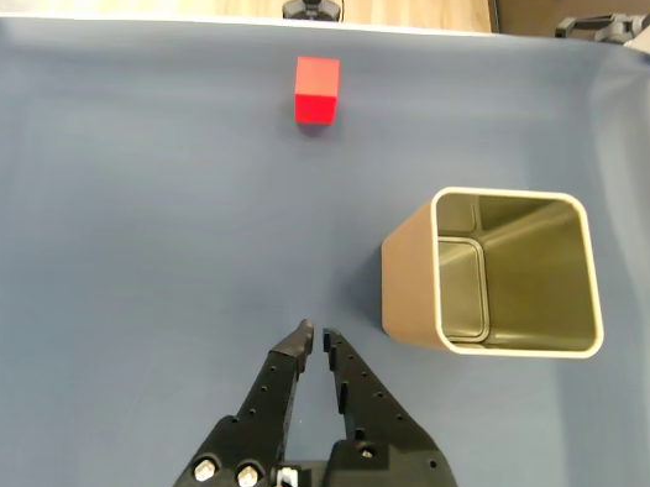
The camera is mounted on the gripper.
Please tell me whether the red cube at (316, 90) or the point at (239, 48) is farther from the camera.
The point at (239, 48).
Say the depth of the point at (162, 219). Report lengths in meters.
The depth is 0.217 meters.
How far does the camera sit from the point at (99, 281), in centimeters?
Its depth is about 20.4 centimeters.
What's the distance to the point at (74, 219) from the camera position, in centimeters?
21.1 centimeters, roughly.
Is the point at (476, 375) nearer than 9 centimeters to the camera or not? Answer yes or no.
No
